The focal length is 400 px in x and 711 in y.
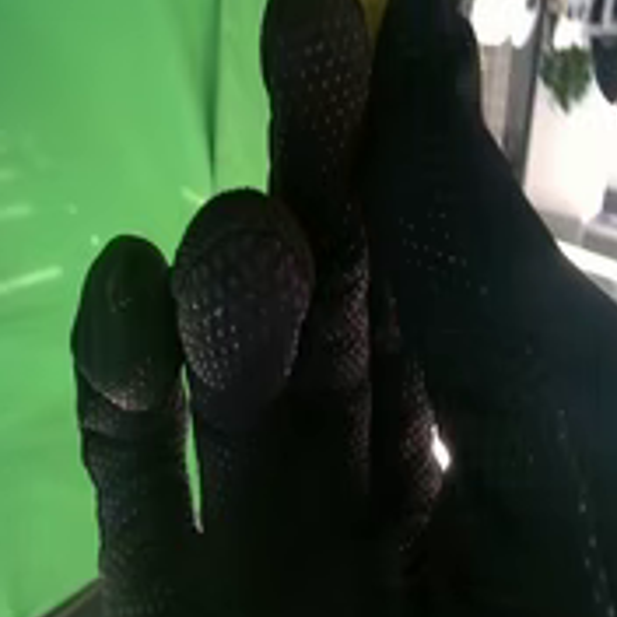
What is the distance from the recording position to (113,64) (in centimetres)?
97.7

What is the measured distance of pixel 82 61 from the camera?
0.931 m

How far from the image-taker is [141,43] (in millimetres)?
1013

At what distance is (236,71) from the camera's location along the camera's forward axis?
1.196 meters

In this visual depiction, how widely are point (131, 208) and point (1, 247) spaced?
0.991 ft

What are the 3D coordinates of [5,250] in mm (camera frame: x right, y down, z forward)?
(-727, -78, 910)

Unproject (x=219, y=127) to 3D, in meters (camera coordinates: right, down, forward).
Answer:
(-0.272, -0.309, 1.185)

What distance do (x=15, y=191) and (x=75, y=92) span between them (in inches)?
7.51

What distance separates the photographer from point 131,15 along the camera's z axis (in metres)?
0.983

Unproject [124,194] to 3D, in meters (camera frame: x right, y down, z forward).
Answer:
(-0.501, -0.175, 1.050)

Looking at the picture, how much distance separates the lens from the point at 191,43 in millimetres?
1110

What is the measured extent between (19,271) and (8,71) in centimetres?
26.5

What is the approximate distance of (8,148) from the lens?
88.0 centimetres

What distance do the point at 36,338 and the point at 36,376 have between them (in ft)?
0.202

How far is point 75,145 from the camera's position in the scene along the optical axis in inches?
37.70

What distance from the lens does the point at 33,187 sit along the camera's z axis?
0.919 m
